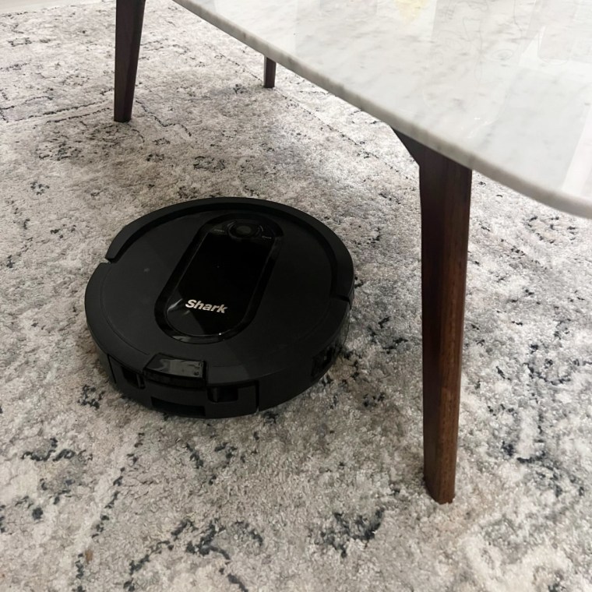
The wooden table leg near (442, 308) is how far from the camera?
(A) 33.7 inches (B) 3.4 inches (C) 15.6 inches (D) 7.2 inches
(A) 33.7 inches
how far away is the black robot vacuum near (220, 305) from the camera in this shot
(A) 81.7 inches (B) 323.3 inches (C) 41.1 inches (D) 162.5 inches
(C) 41.1 inches
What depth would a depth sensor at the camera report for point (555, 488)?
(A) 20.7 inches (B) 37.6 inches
(B) 37.6 inches
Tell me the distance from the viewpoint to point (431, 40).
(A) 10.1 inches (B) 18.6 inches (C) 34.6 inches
(C) 34.6 inches
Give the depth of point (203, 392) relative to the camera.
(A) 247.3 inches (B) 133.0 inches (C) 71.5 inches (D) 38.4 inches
(D) 38.4 inches
